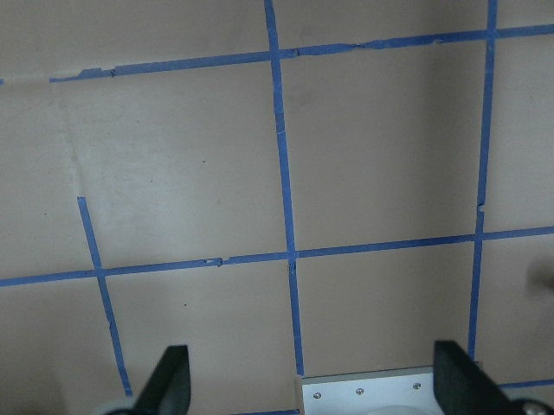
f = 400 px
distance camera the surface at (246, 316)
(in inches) 21.1 in
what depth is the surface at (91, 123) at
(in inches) 18.1 in
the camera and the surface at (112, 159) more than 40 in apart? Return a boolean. False
